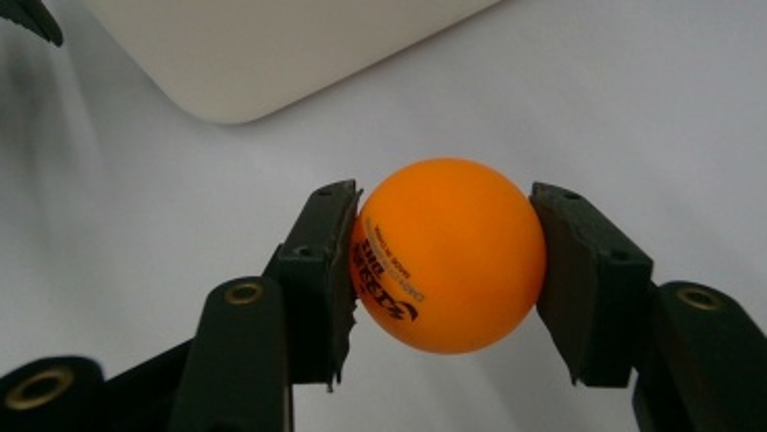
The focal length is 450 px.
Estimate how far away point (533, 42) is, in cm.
22.6
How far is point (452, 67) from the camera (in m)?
0.22
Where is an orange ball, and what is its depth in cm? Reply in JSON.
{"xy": [445, 241], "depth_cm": 7.8}
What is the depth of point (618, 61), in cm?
21.8
